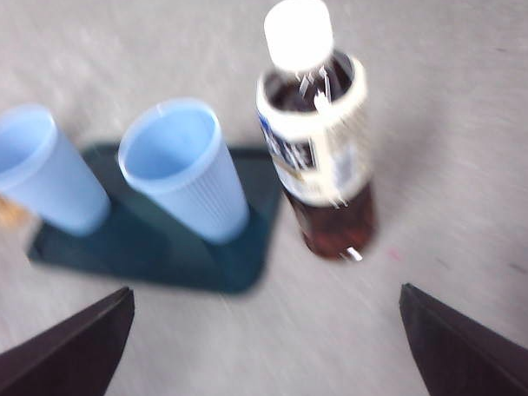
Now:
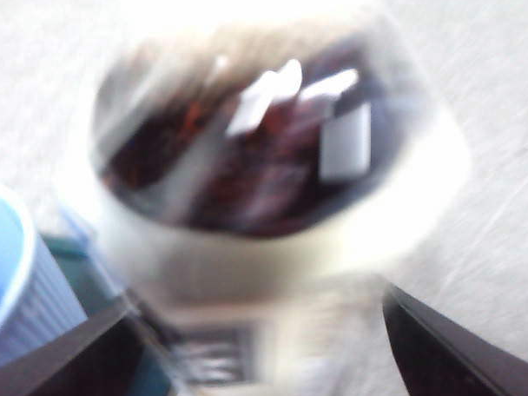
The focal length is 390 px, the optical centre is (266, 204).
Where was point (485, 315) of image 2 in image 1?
[457, 156]
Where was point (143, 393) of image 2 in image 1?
[263, 210]
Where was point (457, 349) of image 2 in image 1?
on the gripper
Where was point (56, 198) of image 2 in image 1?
hidden
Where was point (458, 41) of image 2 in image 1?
out of view
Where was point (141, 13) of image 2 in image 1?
out of view
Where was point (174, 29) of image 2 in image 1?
out of view
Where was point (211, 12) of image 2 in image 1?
out of view
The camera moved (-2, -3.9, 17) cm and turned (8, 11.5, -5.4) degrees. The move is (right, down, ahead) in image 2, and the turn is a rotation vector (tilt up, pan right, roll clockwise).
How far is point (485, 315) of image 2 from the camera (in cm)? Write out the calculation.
In image 1: (457, 156)
Lens distortion: small
Without the rotation = (457, 156) rotated by (-8, -11.5, 5.4) degrees = (368, 226)
Disparity in x = 368 - 485 = -117 px
Pixels from centre = 368 - 266 = 102 px
Depth = (focal length · move right - pixels from centre · move ahead) / disparity = (390 · (-2) - 102 · 17) / (-117) = (-780 - 1734) / (-117) = -2514 / (-117) = 21.5 cm
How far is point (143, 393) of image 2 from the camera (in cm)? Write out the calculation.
In image 1: (263, 210)
Lens distortion: small
Without the rotation = (263, 210) rotated by (-8, -11.5, 5.4) degrees = (180, 262)
Disparity in y = 262 - 393 = -131 px
Pixels from centre = 262 - 204 = 58 px
Depth = (focal length · move down - pixels from centre · move ahead) / disparity = (390 · (-3.9) - 58 · 17) / (-131) = (-1521 - 986) / (-131) = -2507 / (-131) = 19.1 cm
